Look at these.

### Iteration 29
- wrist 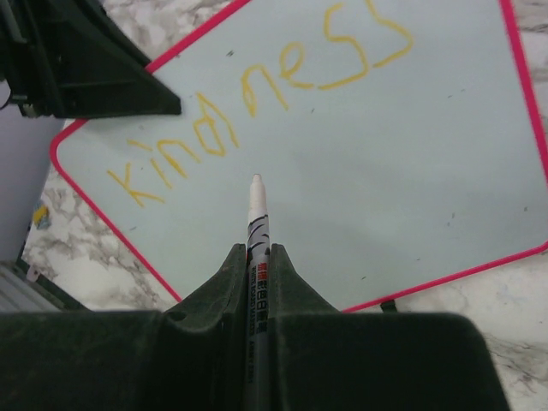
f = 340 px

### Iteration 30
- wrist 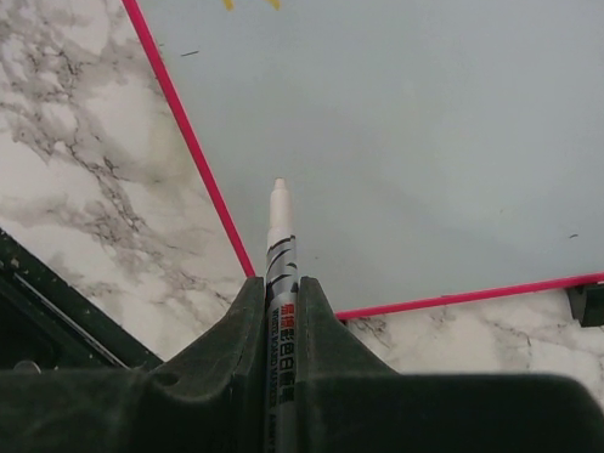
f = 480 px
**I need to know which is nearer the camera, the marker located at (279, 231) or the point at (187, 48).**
The marker located at (279, 231).

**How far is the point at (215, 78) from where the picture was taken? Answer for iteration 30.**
0.227 m.

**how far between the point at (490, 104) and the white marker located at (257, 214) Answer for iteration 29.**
0.182 m.

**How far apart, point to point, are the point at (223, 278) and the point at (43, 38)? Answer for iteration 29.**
0.212 m.

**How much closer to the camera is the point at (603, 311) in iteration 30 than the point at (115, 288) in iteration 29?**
0.243 m.

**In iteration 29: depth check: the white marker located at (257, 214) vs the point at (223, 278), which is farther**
The white marker located at (257, 214).

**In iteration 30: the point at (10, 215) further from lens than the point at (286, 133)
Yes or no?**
Yes.

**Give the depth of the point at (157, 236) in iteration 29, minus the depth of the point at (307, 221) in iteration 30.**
0.047 m.

